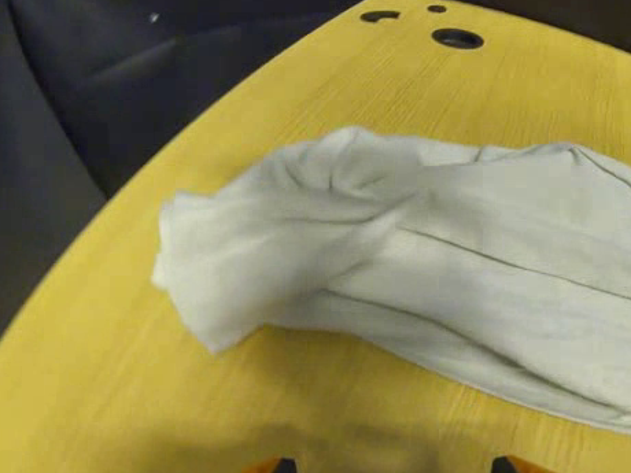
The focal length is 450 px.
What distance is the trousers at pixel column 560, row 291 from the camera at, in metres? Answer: 0.192 metres.
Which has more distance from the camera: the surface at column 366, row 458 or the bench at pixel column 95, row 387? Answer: The farther one is the bench at pixel column 95, row 387.
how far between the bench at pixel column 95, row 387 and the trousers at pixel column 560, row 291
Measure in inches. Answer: Estimated: 9.7 inches.
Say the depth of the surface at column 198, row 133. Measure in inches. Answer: Roughly 12.9 inches.
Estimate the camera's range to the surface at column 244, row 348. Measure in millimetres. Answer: The surface at column 244, row 348 sits about 206 millimetres away.
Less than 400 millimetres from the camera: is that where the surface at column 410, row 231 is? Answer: yes
